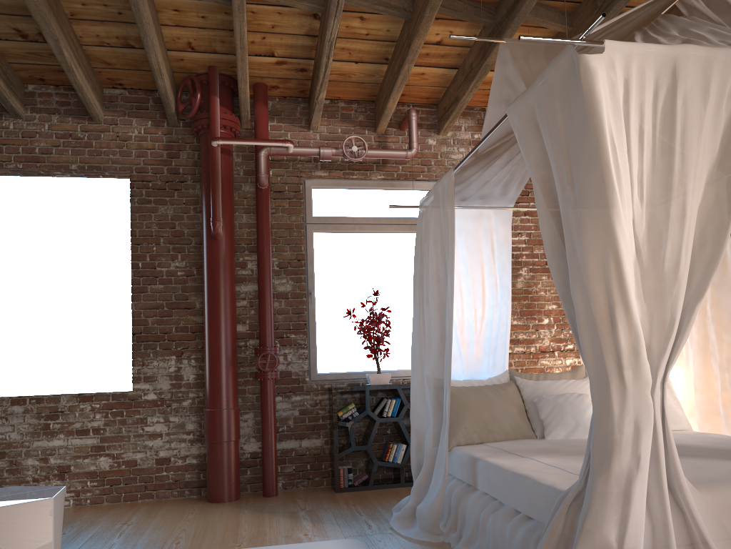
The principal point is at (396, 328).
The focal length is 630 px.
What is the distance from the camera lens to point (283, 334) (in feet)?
17.6

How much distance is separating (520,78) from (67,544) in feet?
12.4

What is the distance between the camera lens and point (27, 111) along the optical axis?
505 centimetres

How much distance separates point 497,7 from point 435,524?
134 inches

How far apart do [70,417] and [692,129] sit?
4749mm

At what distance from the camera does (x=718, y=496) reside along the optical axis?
2.34 meters

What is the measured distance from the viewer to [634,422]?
211 centimetres

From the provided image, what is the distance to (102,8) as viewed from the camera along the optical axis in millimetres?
4152

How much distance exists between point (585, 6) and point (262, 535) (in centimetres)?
408

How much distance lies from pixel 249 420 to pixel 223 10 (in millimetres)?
3079

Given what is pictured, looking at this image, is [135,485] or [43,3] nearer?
[43,3]

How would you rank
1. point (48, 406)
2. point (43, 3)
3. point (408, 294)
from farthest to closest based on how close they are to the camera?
point (408, 294), point (48, 406), point (43, 3)

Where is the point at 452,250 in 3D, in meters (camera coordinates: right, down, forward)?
(0.32, -0.44, 3.56)

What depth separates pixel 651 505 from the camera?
7.04ft

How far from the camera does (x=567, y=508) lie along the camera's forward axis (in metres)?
2.26

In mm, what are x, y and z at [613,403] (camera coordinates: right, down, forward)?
(740, 254, 2147)

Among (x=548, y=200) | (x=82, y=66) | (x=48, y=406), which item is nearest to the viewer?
(x=548, y=200)

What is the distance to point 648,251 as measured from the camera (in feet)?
7.37

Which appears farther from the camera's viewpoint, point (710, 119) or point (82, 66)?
point (82, 66)

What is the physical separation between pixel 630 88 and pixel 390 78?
311 cm

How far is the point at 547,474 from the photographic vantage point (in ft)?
9.29

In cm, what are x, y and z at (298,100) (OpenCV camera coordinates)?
(-87, -200, 552)

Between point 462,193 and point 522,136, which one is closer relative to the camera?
point 522,136
